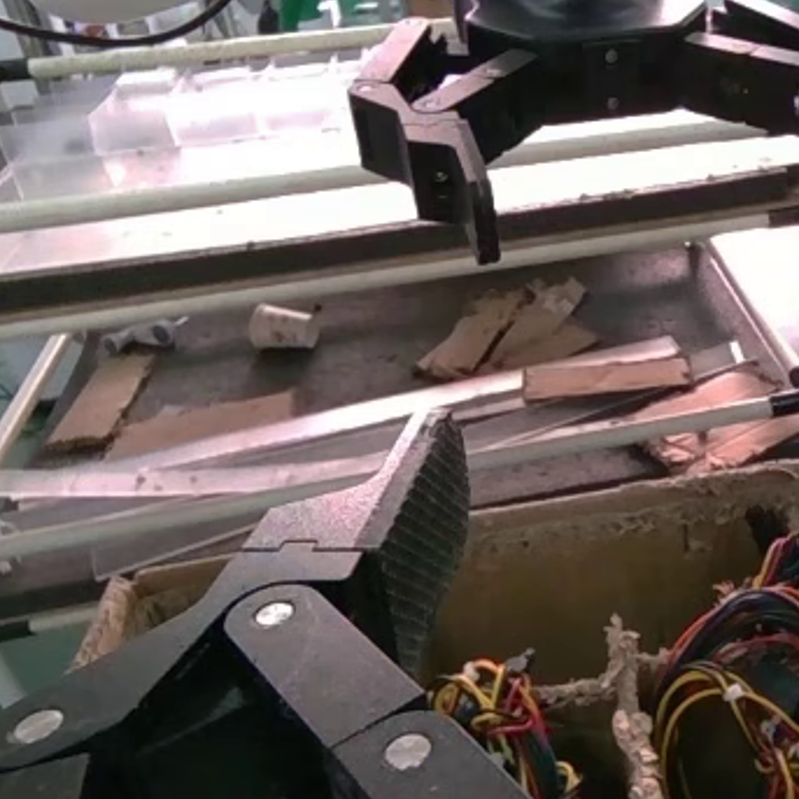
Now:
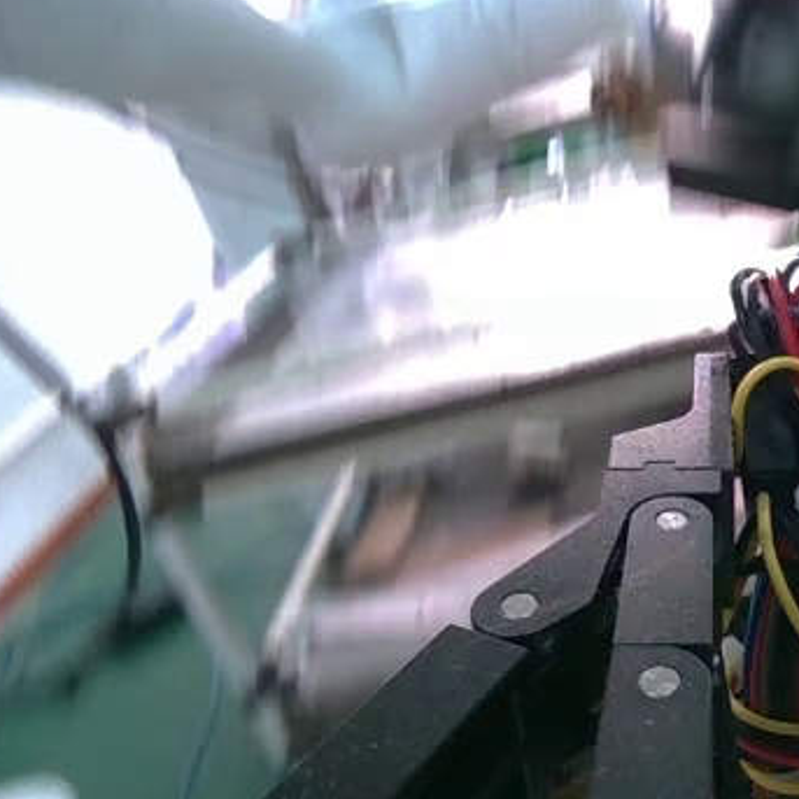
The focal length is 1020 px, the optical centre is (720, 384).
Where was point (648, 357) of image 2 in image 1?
[415, 233]
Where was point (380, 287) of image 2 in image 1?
[111, 122]
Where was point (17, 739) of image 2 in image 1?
out of view
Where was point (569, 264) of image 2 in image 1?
[332, 128]
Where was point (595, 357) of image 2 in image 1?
[352, 232]
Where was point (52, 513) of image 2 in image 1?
out of view
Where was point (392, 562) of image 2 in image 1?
[105, 435]
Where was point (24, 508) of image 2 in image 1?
out of view
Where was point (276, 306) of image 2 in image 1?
out of view
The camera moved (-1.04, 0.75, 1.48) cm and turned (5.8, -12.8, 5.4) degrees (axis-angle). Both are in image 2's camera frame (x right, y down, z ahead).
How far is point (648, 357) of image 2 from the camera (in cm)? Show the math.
In image 1: (415, 233)
Lens distortion: small
Without the rotation = (415, 233) rotated by (-5.8, 12.8, -5.4) degrees = (645, 359)
Parallax in x = 645 - 648 = -3 px, too small to triangulate
Depth by eye ≈ 110.9 cm
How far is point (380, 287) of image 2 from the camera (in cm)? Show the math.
In image 1: (111, 122)
Lens distortion: small
Without the rotation = (111, 122) rotated by (-5.8, 12.8, -5.4) degrees = (381, 291)
Parallax in y = 291 - 287 = 4 px, too small to triangulate
Depth by eye ≈ 144.1 cm
